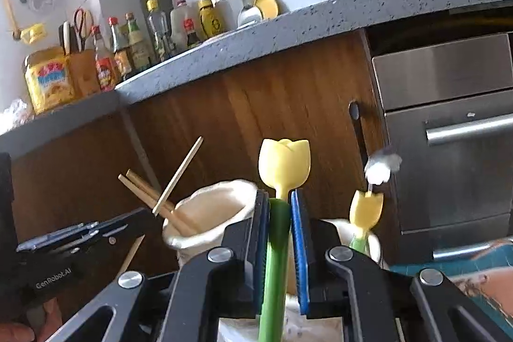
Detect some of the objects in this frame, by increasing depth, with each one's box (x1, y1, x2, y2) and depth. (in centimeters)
yellow spatula: [349, 191, 384, 255], 18.0 cm
wooden chopstick: [126, 169, 202, 236], 21.8 cm
yellow lidded jar: [25, 46, 76, 114], 67.4 cm
glass sauce bottle: [108, 17, 134, 80], 75.5 cm
glass sauce bottle: [91, 25, 121, 91], 77.7 cm
glass sauce bottle: [125, 12, 152, 74], 86.2 cm

